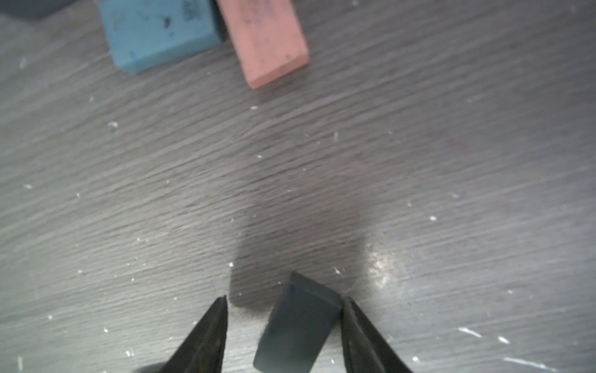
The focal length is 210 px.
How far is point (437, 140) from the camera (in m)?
0.081
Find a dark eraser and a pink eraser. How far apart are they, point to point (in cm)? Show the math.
Dark eraser: at (300, 323), depth ≈ 8.3 cm
Pink eraser: at (268, 42), depth ≈ 7.5 cm
Offset across the image ≈ 10.0 cm
Depth offset = 8.3 - 7.5 = 0.8 cm
Total distance = √(offset across the image² + depth offset²) = √(10.0² + 0.8²) = 10.0 cm
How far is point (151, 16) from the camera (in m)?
0.079
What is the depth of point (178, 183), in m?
0.096
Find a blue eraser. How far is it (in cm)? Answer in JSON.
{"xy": [157, 32], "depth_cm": 7.9}
